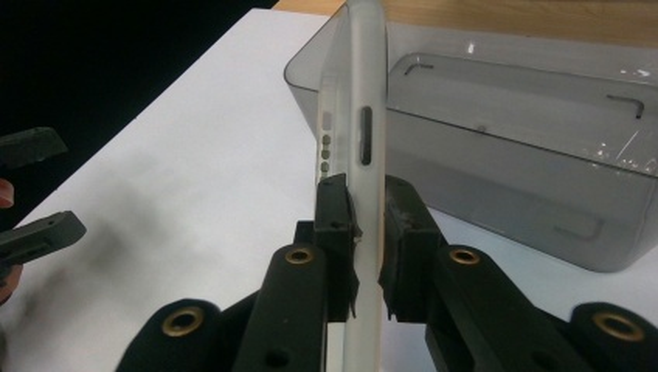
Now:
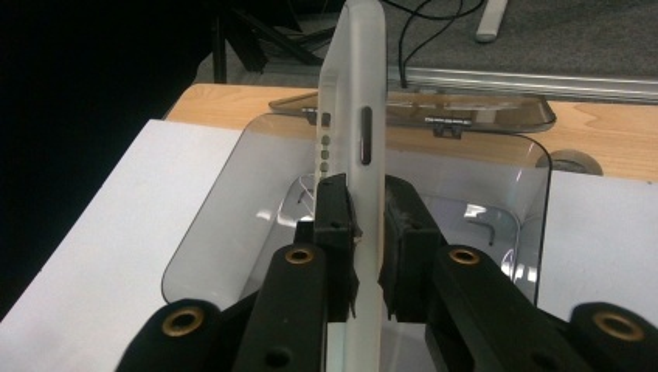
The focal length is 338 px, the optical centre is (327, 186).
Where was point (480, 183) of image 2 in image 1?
[629, 64]
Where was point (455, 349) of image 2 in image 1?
on the gripper
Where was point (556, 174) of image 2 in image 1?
out of view
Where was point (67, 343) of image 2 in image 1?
[157, 172]
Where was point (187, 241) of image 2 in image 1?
[316, 42]
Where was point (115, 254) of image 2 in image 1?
[210, 108]
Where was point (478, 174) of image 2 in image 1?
[627, 56]
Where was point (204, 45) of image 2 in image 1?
out of view
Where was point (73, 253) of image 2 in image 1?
[170, 105]
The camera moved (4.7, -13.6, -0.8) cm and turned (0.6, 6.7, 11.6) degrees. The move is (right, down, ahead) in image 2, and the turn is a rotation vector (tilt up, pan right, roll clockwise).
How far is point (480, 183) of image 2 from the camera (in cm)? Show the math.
In image 1: (629, 64)
Lens distortion: small
Without the rotation = (629, 64) rotated by (-0.6, -6.7, -11.6) degrees = (537, 29)
Disparity in y = 29 - 183 = -154 px
Pixels from centre = 29 - 186 = -157 px
Depth = (focal length × move down - pixels from centre × move ahead) / disparity = (338 × (-13.6) - (-157) × (-0.8)) / (-154) = (-4596.8 - 125.6) / (-154) = -4722.4 / (-154) = 30.7 cm
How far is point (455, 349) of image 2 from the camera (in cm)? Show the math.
In image 1: it moves with the camera, so can't triangulate
Depth ≈ 6.5 cm
